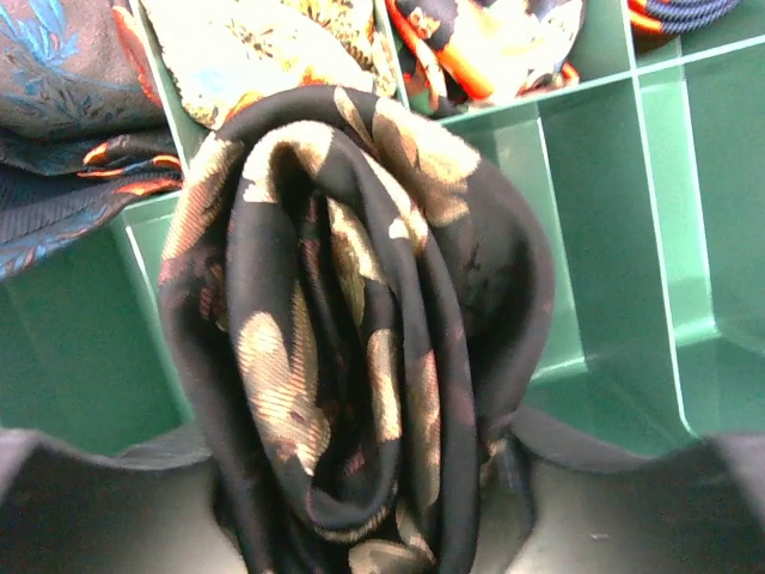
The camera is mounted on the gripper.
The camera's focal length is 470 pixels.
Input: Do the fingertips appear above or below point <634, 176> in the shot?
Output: Below
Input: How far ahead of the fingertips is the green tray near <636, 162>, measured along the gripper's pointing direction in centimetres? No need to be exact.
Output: 3 cm
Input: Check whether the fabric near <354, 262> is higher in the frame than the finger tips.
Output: Yes
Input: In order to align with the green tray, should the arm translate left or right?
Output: Right
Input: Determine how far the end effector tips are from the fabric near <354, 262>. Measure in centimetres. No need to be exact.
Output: 8 cm
